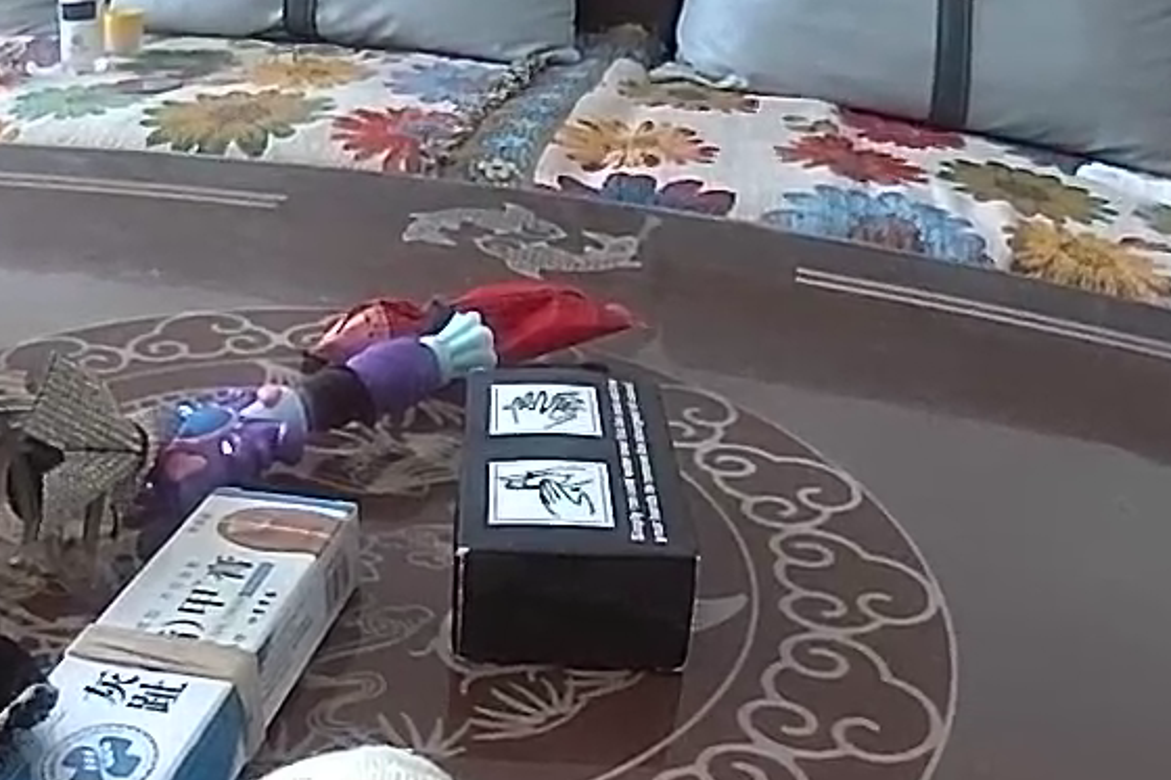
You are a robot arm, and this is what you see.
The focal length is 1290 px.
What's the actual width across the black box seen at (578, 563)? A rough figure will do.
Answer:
~6 cm
